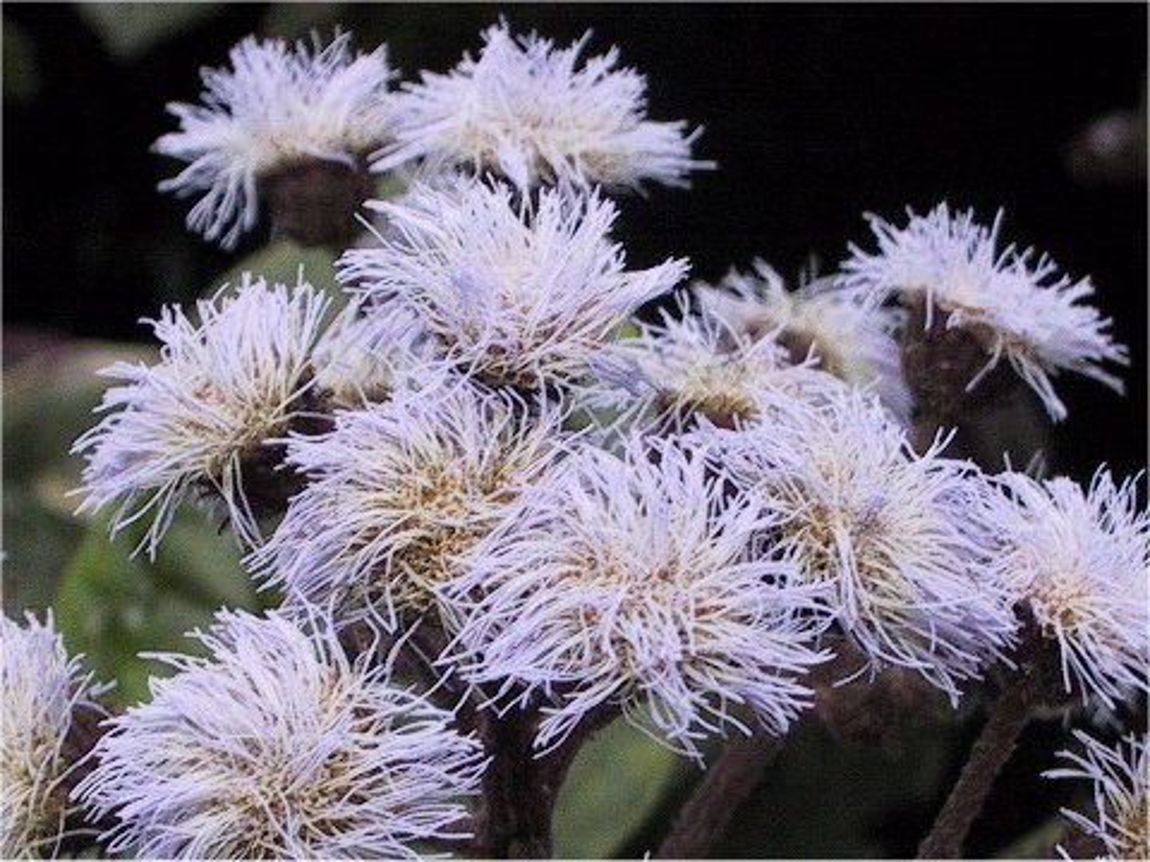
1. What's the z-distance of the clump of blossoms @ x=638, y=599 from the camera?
9.5cm
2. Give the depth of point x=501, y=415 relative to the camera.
10.0cm
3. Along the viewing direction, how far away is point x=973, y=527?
10.1cm
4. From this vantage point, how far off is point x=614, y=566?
9.6cm
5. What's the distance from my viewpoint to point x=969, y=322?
11.6cm
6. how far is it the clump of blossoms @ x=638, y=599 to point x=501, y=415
0.9cm
